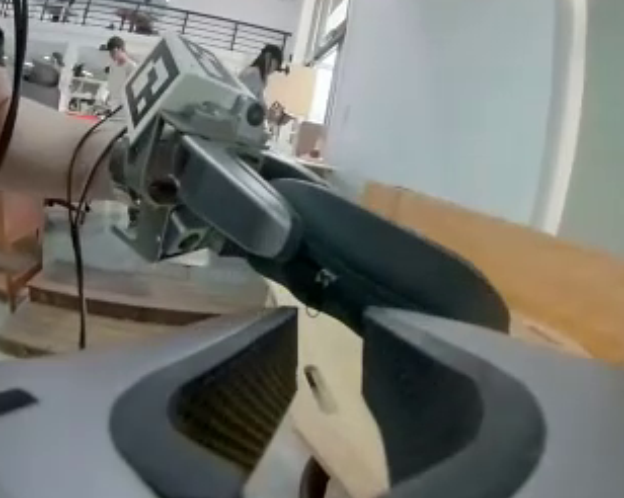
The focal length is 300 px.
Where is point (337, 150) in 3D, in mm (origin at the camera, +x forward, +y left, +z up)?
(2602, -224, 863)

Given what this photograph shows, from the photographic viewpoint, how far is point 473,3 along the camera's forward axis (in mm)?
1042

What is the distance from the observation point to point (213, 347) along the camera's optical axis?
3.25 inches

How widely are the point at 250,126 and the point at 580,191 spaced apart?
3.747 feet

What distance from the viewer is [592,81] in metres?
0.72

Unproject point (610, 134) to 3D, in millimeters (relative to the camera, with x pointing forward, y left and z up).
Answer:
(698, -986, 303)

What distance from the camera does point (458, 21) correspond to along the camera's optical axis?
1.16 meters

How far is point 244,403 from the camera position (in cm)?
9.1

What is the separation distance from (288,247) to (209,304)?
5.358ft

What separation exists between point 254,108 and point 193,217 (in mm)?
93

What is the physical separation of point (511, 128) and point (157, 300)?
6.042ft

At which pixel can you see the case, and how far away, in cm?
(377,252), 14.1 cm

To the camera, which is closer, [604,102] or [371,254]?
[371,254]

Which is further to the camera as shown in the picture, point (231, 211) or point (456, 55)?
point (456, 55)

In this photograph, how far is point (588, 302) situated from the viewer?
67.6 cm

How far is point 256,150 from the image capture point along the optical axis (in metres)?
0.22

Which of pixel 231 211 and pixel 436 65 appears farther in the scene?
pixel 436 65

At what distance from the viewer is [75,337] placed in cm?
127.4
